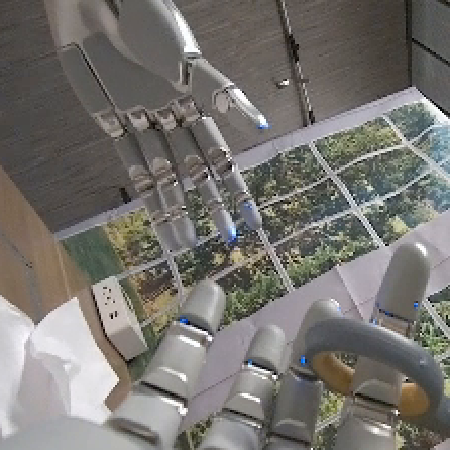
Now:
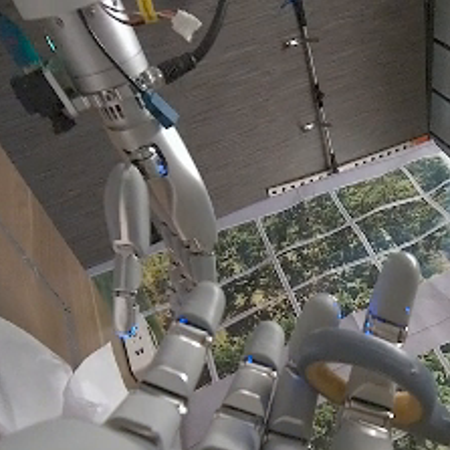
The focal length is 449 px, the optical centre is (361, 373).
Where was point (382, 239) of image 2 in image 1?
[364, 190]
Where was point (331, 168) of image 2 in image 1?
[310, 124]
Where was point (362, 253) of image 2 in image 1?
[343, 205]
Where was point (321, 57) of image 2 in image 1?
[295, 6]
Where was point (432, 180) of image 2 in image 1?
[415, 127]
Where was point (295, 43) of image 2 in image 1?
out of view
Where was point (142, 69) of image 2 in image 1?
out of view
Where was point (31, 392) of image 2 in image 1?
out of view
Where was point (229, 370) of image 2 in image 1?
hidden
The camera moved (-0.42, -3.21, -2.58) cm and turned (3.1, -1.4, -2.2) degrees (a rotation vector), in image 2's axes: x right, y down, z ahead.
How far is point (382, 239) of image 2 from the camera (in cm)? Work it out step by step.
Same point in image 1: (364, 190)
Lens distortion: small, but non-square pixels can throw off triangulation
Depth ≈ 102.4 cm
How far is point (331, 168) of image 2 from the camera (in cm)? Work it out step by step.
Same point in image 1: (310, 124)
Lens distortion: small, but non-square pixels can throw off triangulation
Depth ≈ 222.1 cm
